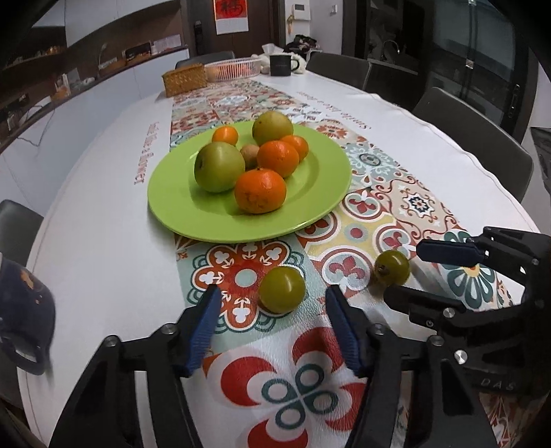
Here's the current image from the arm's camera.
- Could you work out the distance between the green plate at pixel x=196, y=213 and the black mug at pixel x=280, y=62 (centimeters)? Number only.
= 76.9
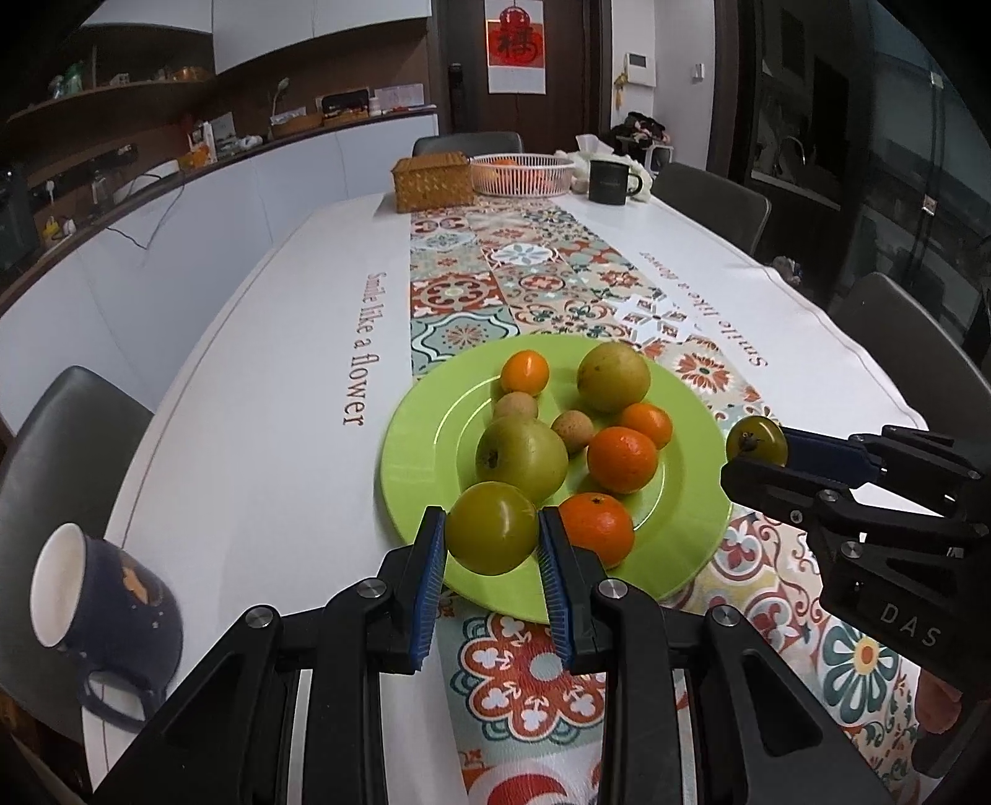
- Could you work out the distance between the green plate at pixel x=679, y=513 and the patterned runner at pixel x=497, y=267 (centimeters)? Number only.
= 36.3
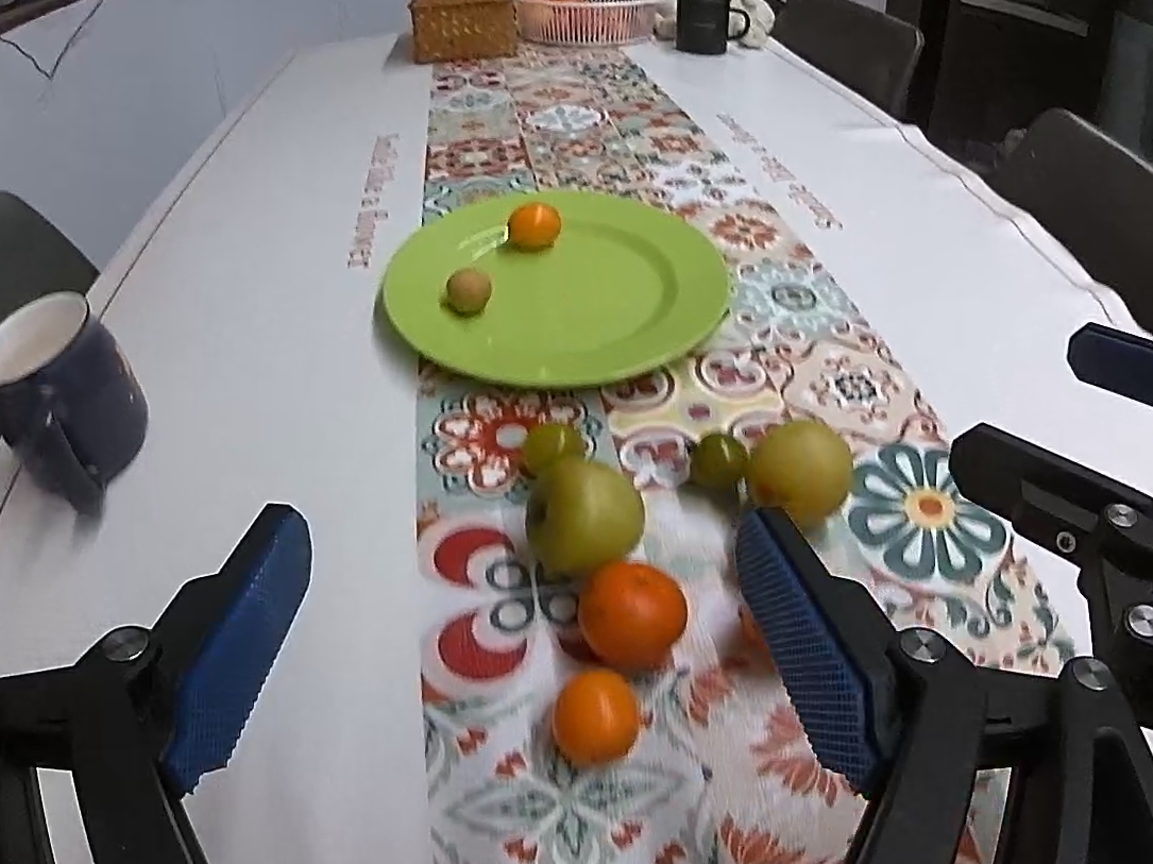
- Could you work out the distance between the green plate at pixel x=627, y=287 and the wicker basket at pixel x=462, y=18 (centimeters)? Number only.
= 65.4
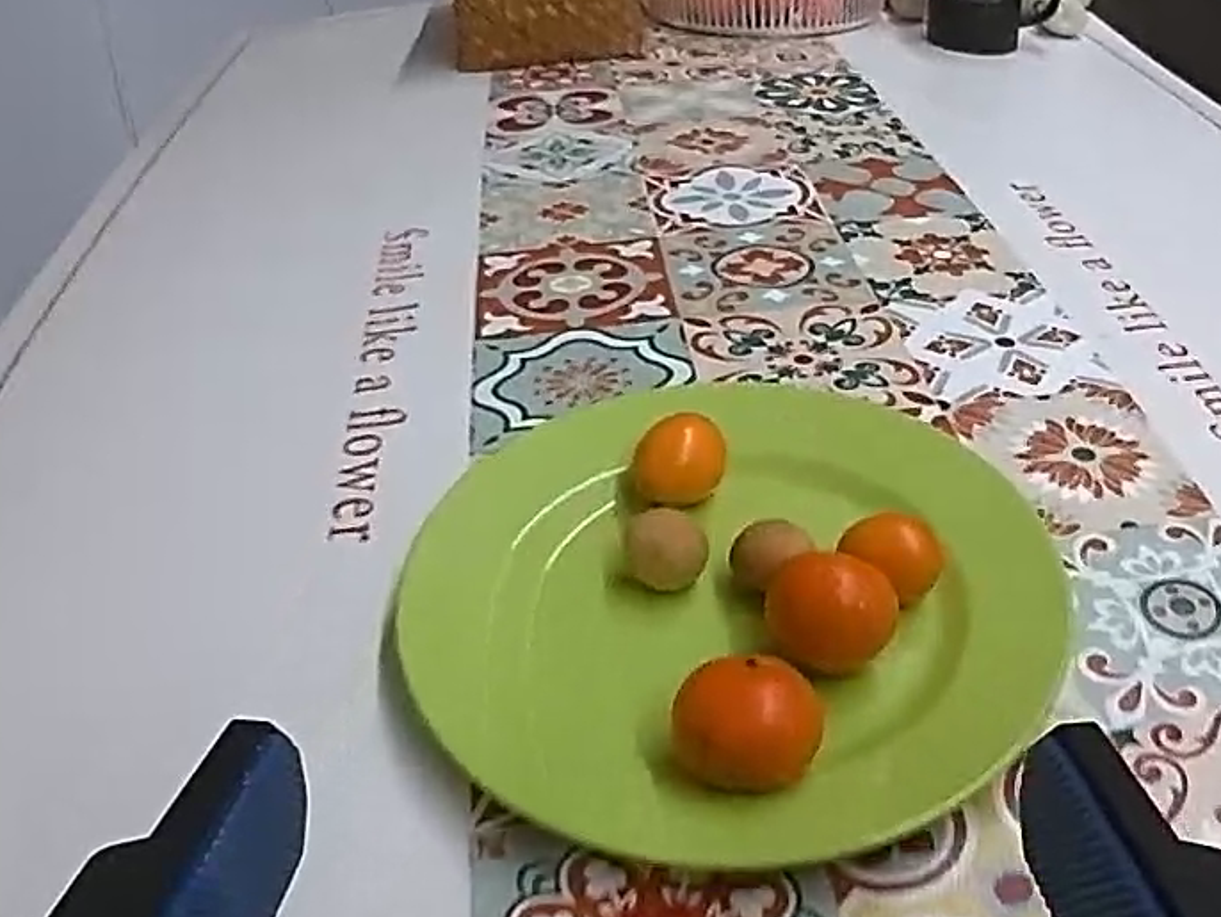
- Could you work out the distance between the patterned runner at pixel x=679, y=212 and the black mug at pixel x=976, y=11 (centimeters)? Number only.
= 42.0
